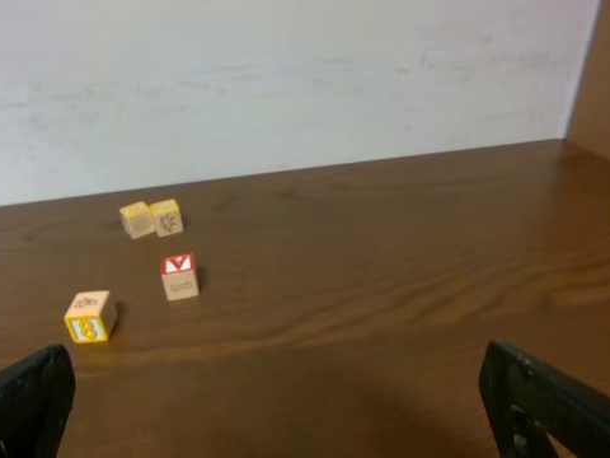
The block at x=89, y=317 sits 28.1cm from the gripper's fingertips.
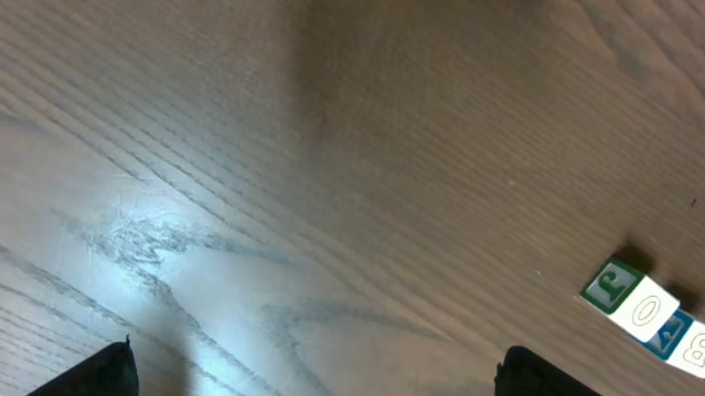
The block at x=627, y=296 sits 23.6cm from the gripper's fingertips.
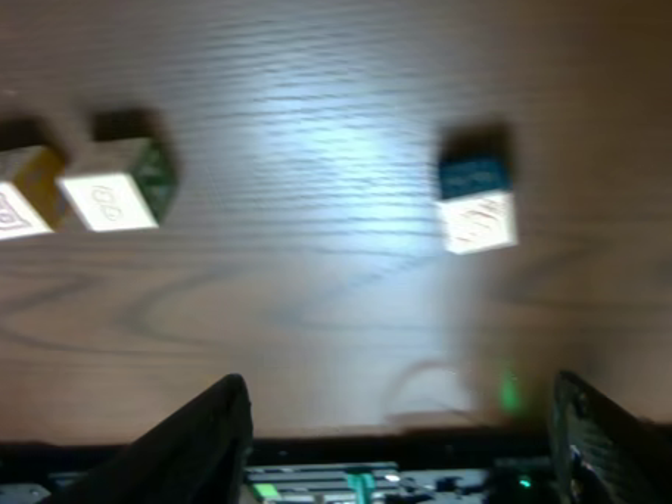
The block at x=118, y=182 sits 15.9cm from the gripper's fingertips.
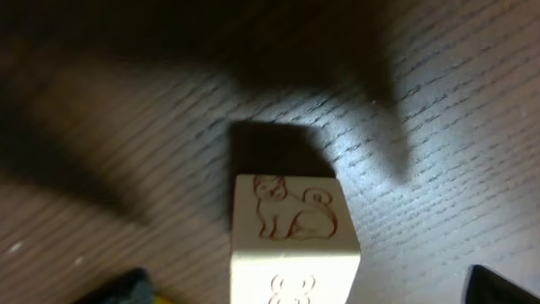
The block at x=294, y=264 sits 2.1cm from the gripper's fingertips.
